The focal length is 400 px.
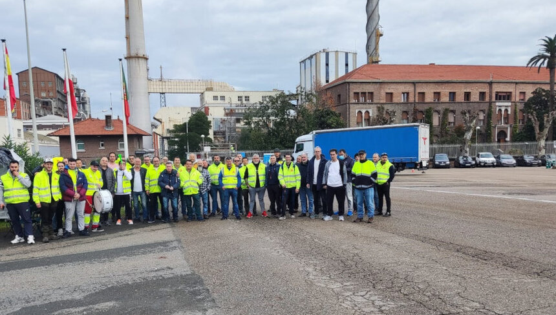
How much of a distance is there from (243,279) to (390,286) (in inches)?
80.7

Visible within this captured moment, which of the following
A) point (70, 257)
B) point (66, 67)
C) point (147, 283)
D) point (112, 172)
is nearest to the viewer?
point (147, 283)

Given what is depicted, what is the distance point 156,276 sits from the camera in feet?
20.1

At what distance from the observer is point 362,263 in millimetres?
6496

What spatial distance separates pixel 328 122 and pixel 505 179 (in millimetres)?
26908

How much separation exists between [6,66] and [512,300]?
1977 cm

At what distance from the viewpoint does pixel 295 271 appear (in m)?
6.15

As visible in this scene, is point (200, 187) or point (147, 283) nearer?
point (147, 283)

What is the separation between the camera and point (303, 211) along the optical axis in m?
11.5

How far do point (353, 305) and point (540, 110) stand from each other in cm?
6608

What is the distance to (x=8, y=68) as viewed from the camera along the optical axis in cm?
1702

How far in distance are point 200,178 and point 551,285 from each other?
8269 mm

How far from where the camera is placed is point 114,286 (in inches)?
224

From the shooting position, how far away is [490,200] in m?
12.9

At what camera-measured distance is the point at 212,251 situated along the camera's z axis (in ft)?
24.8

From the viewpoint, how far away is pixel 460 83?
6092 centimetres

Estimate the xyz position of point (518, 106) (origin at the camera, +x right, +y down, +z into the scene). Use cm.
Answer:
(3718, -790, 6270)

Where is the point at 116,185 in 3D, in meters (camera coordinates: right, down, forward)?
(-4.35, 0.75, 10.66)

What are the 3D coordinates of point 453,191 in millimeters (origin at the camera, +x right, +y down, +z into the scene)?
(7058, 1352, 16295)

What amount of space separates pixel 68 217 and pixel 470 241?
28.8 ft

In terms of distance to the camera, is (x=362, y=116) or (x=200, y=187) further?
(x=362, y=116)

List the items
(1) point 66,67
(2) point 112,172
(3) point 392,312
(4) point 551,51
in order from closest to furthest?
(3) point 392,312
(2) point 112,172
(1) point 66,67
(4) point 551,51

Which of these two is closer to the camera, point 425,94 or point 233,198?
point 233,198
